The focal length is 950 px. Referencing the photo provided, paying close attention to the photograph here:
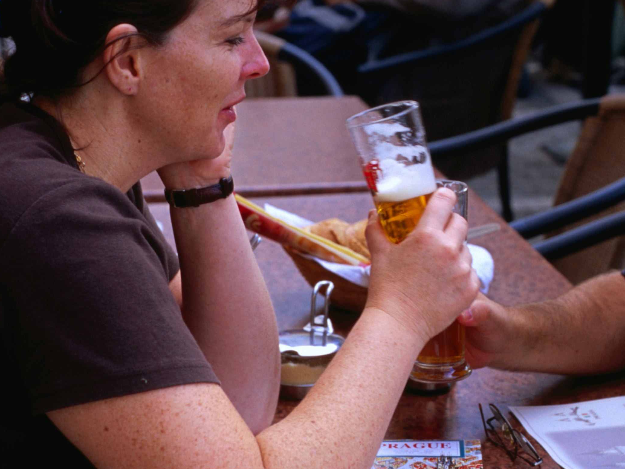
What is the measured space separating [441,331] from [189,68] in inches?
18.1

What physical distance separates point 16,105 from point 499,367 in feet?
2.49

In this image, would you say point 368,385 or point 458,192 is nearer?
point 368,385

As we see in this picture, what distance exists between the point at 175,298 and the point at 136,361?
43 centimetres

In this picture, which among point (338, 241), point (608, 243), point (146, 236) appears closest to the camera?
point (146, 236)

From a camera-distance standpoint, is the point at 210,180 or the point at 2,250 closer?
the point at 2,250

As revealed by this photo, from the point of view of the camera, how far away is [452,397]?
1.35 meters

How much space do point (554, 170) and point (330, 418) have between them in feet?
13.6

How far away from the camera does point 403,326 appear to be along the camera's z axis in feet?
3.59

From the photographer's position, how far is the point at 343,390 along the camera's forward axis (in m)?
1.03

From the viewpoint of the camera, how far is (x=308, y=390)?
1342 mm

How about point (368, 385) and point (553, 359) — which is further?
point (553, 359)

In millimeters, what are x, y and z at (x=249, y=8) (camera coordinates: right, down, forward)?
(-78, -281, 1184)

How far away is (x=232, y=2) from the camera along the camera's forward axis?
1.16 m

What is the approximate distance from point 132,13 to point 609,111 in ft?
5.38

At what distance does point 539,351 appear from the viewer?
138cm

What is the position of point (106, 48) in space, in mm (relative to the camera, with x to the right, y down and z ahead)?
(-233, -212, 1108)

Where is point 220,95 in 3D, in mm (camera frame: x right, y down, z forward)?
(-112, -172, 1188)

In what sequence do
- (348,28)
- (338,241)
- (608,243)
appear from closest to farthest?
1. (338,241)
2. (608,243)
3. (348,28)

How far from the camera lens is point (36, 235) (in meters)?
0.95

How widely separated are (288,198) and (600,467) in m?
1.08

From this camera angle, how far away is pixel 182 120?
1.19 metres

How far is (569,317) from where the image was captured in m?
1.41
